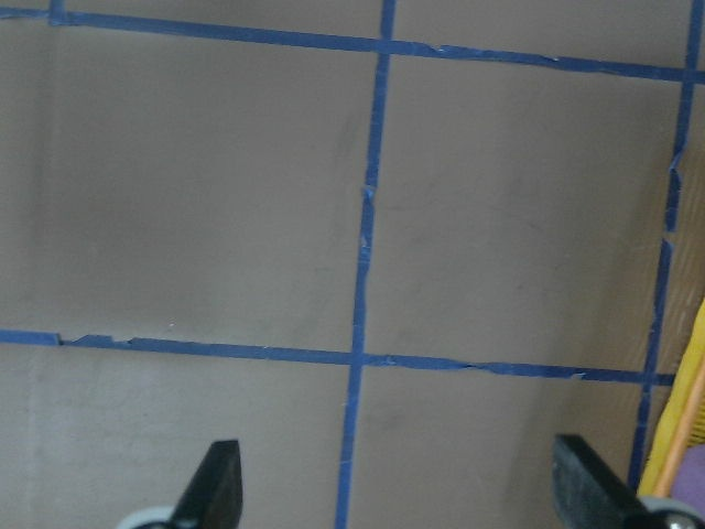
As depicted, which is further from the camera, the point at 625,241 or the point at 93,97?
the point at 625,241

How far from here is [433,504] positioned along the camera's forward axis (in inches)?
16.40

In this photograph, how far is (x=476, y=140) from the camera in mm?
391

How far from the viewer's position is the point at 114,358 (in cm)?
39.6

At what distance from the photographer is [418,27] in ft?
1.251

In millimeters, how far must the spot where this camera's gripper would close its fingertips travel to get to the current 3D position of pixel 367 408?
254

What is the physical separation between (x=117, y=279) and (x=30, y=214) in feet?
0.264

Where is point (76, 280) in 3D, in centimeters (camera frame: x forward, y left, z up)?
(39.0, 21.7, -1.5)

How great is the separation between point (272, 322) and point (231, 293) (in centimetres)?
3.9

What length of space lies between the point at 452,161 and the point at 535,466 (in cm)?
25.7

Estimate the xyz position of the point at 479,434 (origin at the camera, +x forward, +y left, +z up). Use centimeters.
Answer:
(41.3, -9.8, -14.1)

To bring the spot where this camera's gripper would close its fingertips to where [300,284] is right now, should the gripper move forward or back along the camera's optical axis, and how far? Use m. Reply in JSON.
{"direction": "forward", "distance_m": 0.237}

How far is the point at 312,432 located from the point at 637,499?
1.057 feet

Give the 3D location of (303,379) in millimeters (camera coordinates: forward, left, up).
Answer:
(403, 44, -94)

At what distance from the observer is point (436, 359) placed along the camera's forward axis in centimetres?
40.6

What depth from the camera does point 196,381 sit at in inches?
15.76

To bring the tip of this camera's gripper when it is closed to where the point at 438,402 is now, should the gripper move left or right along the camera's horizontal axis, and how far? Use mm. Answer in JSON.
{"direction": "right", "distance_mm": 53}

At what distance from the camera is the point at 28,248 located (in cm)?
38.6

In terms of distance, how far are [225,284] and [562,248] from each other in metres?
0.265

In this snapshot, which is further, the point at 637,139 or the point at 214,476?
the point at 637,139

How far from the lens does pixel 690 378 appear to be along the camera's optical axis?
1.273 feet

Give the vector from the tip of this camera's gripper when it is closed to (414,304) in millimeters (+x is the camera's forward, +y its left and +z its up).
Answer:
(241, -33, 26)

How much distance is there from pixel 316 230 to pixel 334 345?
0.091 metres

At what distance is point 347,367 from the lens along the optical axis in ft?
1.325

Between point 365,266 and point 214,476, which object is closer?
point 214,476
